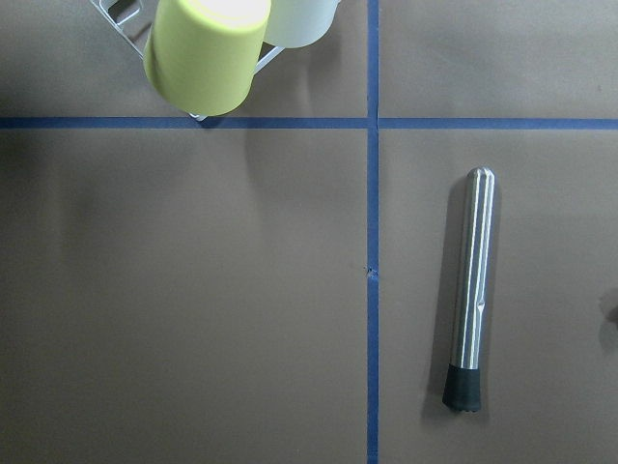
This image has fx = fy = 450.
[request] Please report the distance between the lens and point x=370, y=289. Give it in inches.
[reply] 15.7 inches
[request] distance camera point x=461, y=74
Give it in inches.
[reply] 15.7 inches
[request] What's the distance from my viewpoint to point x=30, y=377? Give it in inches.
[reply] 15.5 inches
